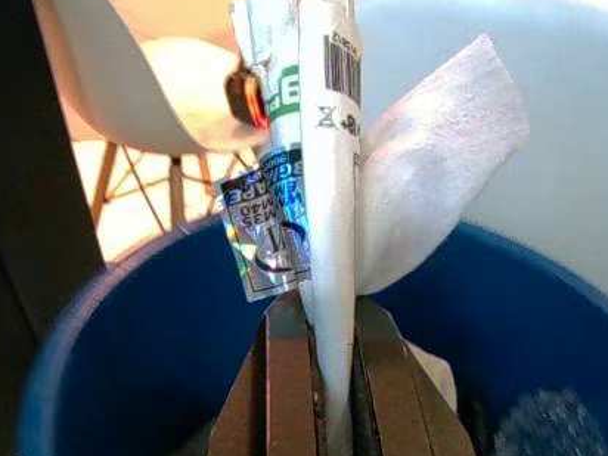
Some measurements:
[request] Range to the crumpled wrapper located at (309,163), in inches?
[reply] Roughly 3.6 in
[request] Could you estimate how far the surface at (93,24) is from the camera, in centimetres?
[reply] Roughly 68.3 cm
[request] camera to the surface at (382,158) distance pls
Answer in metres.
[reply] Roughly 0.104 m
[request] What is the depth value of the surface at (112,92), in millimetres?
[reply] Roughly 772 mm
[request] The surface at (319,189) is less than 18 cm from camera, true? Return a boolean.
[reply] True
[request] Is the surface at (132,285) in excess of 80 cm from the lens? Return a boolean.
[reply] False
